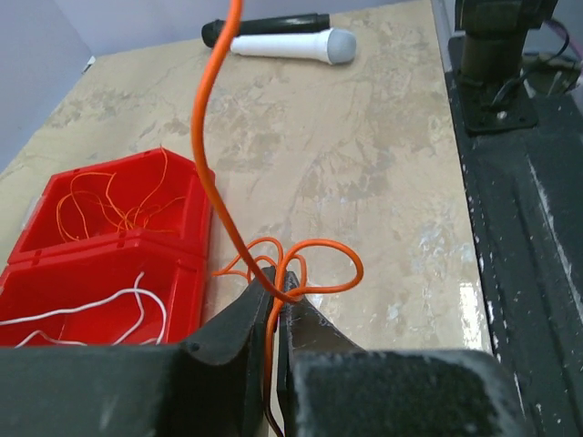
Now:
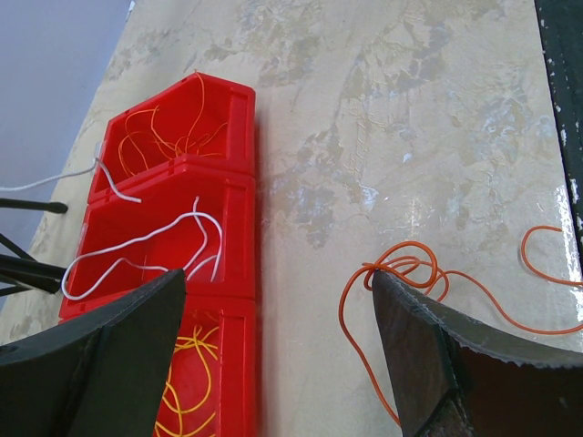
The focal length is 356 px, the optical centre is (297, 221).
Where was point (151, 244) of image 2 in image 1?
[76, 317]
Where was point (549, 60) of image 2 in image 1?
[470, 198]
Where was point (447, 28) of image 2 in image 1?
[391, 154]
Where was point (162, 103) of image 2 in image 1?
[119, 170]
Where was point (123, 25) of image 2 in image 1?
[78, 76]
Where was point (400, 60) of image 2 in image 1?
[351, 172]
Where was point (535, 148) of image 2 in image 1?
[460, 270]
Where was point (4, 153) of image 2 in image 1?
out of view
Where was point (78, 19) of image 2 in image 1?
[30, 62]
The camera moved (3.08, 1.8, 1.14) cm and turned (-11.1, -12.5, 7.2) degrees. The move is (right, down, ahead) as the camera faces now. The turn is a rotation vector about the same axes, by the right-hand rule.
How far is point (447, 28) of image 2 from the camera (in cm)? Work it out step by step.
Same point in image 1: (391, 154)
Lens distortion: small
Corrected for the turn = (391, 154) rotated by (11.1, 12.5, -7.2) degrees = (474, 50)
Disparity in x = 474 − 447 = 27 px
Pixels from centre = 474 − 297 = 177 px
Depth = (focal length × move right − pixels from centre × move ahead) ÷ disparity = (356 × 3.08 − 177 × 1.14) ÷ 27 = (1096.48 − 201.78) ÷ 27 = 894.7 ÷ 27 = 33.1 cm
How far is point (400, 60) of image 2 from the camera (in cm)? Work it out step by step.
Same point in image 1: (351, 172)
Lens distortion: small
Corrected for the turn = (351, 172) rotated by (11.1, 12.5, -7.2) degrees = (427, 81)
Disparity in x = 427 − 400 = 27 px
Pixels from centre = 427 − 297 = 130 px
Depth = (focal length × move right − pixels from centre × move ahead) ÷ disparity = (356 × 3.08 − 130 × 1.14) ÷ 27 = (1096.48 − 148.2) ÷ 27 = 948.28 ÷ 27 = 35.1 cm
